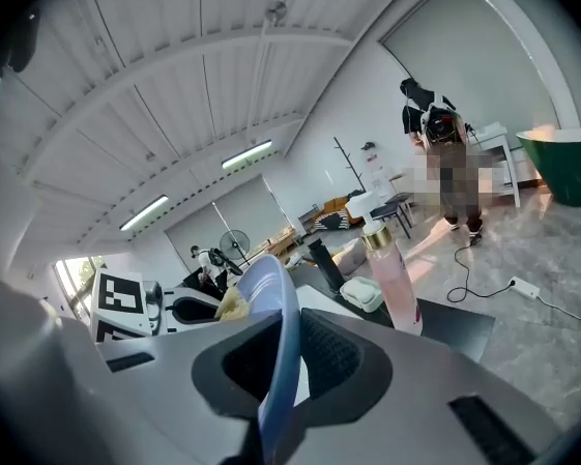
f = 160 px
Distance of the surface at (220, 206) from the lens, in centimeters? 415.6 cm
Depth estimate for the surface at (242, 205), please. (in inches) 170.3 in
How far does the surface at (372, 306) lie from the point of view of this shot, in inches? 12.2 in
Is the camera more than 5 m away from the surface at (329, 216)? no
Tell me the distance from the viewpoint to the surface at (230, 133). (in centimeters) 257.2 cm
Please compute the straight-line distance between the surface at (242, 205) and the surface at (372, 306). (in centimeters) 440.1 cm
